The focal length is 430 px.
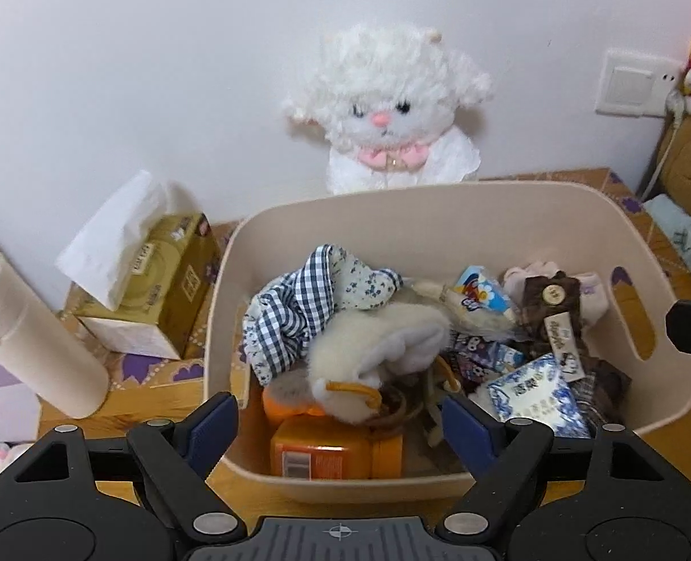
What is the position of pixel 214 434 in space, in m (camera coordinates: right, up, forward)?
(-0.038, -0.044, 0.112)

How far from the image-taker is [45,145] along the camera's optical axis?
34.3cm

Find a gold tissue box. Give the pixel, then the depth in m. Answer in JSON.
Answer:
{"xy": [160, 289], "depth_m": 0.337}

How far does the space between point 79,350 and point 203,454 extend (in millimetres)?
285

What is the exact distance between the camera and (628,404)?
0.256 metres

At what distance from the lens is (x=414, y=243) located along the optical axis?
336 mm

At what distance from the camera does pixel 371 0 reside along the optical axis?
314mm

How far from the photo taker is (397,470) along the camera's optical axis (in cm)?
23.3

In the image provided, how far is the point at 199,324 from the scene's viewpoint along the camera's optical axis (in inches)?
15.38

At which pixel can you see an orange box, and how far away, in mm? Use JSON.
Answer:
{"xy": [326, 453], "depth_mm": 224}

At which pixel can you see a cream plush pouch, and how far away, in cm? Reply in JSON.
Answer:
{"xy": [376, 347], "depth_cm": 21.9}

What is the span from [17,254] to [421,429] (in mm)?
519

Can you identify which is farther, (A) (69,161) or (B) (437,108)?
(A) (69,161)

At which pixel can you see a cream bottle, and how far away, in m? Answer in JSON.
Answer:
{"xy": [23, 333], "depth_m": 0.247}

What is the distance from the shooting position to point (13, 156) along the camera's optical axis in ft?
1.107

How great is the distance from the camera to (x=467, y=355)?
0.285m

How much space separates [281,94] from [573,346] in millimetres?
327

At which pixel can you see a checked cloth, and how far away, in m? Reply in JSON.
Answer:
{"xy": [285, 318], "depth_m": 0.237}

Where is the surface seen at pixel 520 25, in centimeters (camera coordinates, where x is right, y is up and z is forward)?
(17.5, 25.8, 34.5)

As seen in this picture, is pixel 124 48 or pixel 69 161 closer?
pixel 124 48

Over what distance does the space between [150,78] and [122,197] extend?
0.374ft

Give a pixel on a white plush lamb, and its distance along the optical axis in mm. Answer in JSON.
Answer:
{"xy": [387, 114], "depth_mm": 300}
